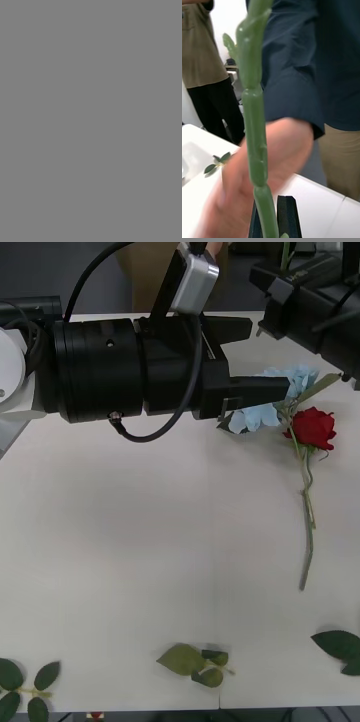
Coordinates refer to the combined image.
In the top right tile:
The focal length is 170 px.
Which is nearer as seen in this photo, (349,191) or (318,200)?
(318,200)

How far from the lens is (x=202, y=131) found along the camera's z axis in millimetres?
840

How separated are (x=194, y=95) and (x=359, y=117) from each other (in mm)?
1303

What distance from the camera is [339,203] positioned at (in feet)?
1.273

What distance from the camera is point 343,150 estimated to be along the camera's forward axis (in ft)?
1.781

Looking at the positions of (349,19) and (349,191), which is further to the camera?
(349,191)

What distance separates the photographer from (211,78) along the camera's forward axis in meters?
1.292

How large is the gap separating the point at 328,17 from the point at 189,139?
740mm

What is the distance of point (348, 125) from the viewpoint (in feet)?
1.636

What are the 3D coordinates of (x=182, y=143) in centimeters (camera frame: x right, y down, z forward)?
(-40.7, 11.1, 78.0)

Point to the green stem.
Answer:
[257,120]

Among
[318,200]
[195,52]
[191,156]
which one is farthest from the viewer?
[195,52]

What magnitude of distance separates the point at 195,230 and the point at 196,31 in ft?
3.790

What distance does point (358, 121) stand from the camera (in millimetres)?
480

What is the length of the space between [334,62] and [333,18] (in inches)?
3.74

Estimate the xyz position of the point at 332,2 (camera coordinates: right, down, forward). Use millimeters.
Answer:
(118, -225, 320)

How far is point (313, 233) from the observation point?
1.154 feet

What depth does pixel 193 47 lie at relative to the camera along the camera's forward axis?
3.835 feet
